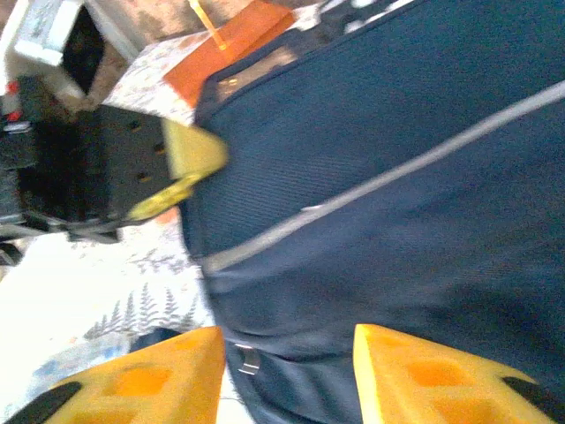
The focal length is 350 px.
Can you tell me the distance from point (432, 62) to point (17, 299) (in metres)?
0.55

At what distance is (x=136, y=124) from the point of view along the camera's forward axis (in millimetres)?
182

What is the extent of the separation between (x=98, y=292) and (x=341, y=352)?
34.6 cm

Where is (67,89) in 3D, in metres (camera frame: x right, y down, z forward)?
(-0.128, -0.072, 0.201)

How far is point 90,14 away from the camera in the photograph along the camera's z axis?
19.5cm

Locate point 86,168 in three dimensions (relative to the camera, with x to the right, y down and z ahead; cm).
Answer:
(-10.3, -2.2, 17.6)

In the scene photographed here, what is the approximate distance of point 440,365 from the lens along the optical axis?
0.233 feet

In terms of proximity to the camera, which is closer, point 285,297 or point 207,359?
point 207,359

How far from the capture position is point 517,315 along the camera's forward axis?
0.11m

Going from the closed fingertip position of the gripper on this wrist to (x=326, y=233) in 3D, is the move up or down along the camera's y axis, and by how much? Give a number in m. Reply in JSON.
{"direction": "up", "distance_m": 0.026}

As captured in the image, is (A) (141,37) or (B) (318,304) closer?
(B) (318,304)

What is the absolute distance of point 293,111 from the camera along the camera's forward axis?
0.19 m

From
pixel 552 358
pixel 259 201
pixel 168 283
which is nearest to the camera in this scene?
pixel 552 358

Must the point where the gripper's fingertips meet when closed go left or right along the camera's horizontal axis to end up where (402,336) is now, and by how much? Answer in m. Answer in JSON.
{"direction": "right", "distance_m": 0.027}

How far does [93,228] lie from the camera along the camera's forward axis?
0.582 ft

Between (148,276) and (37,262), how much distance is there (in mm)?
229

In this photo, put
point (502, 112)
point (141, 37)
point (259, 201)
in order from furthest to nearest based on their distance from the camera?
point (141, 37) → point (259, 201) → point (502, 112)

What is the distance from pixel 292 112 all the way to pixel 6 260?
0.18 m

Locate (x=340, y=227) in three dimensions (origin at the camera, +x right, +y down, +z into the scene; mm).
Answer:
(23, 7, 147)

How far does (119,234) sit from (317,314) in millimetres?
148

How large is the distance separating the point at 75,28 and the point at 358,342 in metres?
0.21

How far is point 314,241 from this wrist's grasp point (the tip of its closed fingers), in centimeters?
6.3

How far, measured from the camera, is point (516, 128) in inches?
5.13

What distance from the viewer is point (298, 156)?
17.6cm

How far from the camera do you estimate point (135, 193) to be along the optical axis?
17.5 centimetres

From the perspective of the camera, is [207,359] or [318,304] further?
[318,304]

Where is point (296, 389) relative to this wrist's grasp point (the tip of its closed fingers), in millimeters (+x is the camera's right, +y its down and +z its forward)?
(4, 46, 64)
